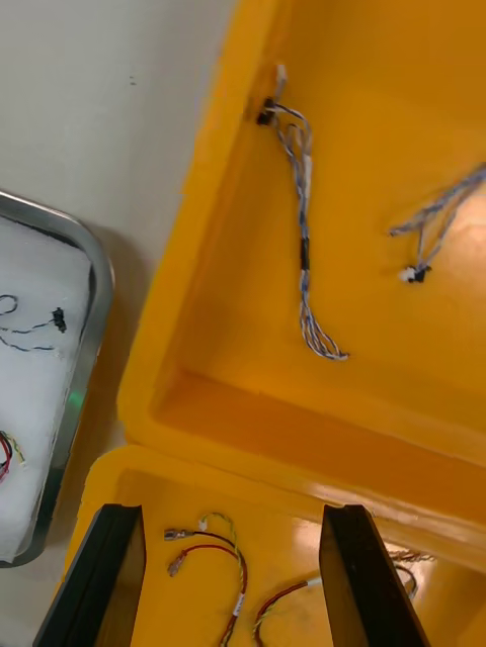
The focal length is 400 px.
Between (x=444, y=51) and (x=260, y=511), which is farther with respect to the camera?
(x=260, y=511)

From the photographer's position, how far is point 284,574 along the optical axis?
12.32 inches

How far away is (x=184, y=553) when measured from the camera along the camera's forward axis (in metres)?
0.307

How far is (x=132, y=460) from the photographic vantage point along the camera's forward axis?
0.697ft

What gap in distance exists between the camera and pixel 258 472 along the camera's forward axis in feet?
0.701

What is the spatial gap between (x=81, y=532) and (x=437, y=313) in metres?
0.251

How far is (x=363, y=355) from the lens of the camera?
26.0cm

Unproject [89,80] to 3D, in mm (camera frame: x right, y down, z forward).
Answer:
(-81, -136, 221)

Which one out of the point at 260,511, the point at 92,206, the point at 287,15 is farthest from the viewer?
the point at 260,511

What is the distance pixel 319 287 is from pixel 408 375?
0.086 meters

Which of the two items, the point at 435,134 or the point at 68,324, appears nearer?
the point at 435,134

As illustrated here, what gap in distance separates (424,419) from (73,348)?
0.241 meters

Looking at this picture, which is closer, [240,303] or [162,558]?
[240,303]

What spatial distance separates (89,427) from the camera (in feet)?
0.929

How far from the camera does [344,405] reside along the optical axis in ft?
0.889

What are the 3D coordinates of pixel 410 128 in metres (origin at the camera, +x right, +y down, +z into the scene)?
(0.099, -0.109, 0.222)

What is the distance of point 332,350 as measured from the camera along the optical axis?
0.258 meters

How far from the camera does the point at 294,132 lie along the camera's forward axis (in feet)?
0.727

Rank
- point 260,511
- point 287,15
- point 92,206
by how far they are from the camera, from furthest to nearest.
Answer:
point 260,511, point 92,206, point 287,15

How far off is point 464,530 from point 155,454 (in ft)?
0.581

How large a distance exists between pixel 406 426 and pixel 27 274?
0.270m

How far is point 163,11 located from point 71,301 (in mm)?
173

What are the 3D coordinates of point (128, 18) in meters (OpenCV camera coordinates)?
(-0.057, -0.165, 0.213)
